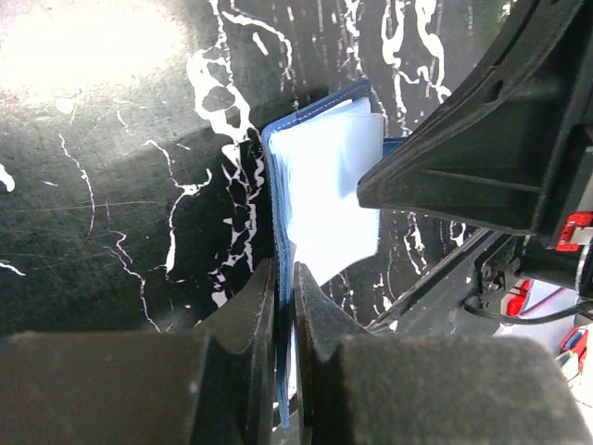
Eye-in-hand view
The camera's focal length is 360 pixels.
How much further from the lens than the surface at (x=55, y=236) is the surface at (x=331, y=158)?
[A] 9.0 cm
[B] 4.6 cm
B
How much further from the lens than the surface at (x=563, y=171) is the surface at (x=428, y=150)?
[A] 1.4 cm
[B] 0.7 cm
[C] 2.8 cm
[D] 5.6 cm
C
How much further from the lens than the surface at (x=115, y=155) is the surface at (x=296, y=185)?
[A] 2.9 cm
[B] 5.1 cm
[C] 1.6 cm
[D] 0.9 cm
A
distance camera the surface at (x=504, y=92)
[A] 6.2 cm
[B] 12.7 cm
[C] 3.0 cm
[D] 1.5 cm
B
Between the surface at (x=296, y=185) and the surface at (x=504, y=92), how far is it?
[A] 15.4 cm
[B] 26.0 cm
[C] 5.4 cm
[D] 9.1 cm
D
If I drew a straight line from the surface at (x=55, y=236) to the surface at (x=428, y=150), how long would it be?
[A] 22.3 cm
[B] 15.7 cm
B
